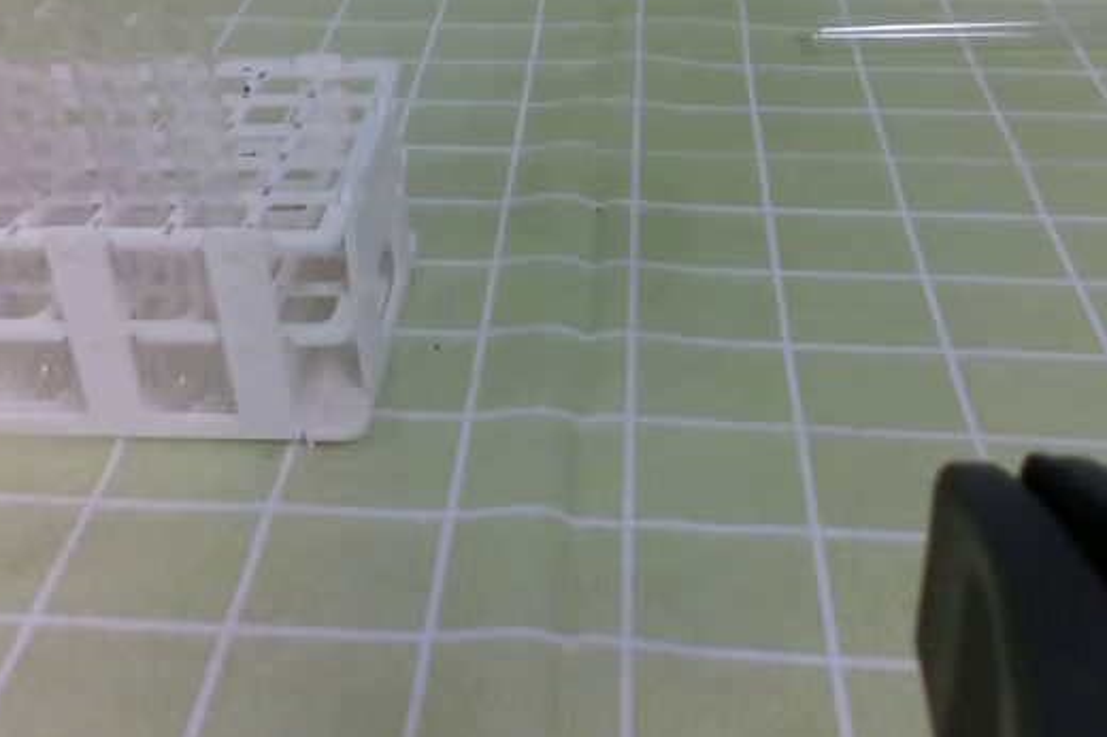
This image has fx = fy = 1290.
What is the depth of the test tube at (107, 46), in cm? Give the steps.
Physical size ≈ 1.5 cm
Endpoints: (68, 56), (130, 41)
Size in pixels = √((130 − 68)² + (56 − 41)²) = 64 px
Depth = focal length × physical size / size in pixels = 1290 × 1.5 / 64 = 30.2 cm
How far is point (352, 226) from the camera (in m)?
0.336
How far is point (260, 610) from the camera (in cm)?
31.0
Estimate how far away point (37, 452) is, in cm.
35.8
